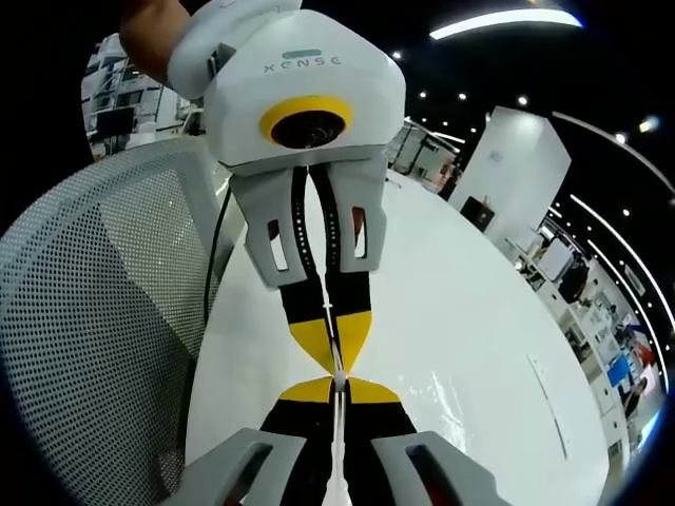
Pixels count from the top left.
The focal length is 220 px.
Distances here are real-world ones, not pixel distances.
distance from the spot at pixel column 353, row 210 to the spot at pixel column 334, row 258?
0.028 m
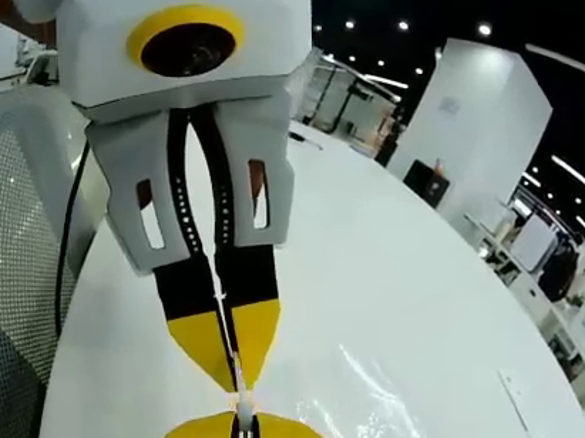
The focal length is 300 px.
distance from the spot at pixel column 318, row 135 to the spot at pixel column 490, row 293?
1.148 m
